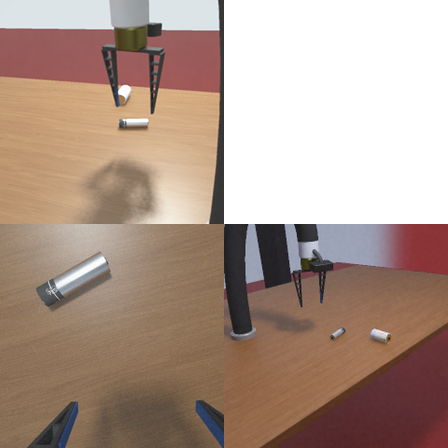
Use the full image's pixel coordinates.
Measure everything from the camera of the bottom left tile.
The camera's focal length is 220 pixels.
[request] Distance of the point at 177,334 from the lens?
Options: 0.129 m | 0.039 m | 0.232 m | 0.071 m
[reply] 0.232 m
[request] How far off is the battery near 73,279 from the point at 112,426?
Options: 0.164 m | 0.311 m
[reply] 0.164 m
[request] How much distance lies between the point at 177,334 and the point at 186,344, point to point?
[reply] 0.014 m
[request] For this image, determine the depth of the point at 112,426.
Options: 0.248 m | 0.113 m
[reply] 0.248 m
[request] What is the distance between the camera and the battery near 73,279?
Options: 0.112 m | 0.062 m | 0.363 m | 0.202 m
[reply] 0.202 m
[request] Let me check the distance from the point at 208,270 to the point at 196,432.
Options: 0.178 m | 1.612 m | 0.371 m | 0.773 m
[reply] 0.178 m
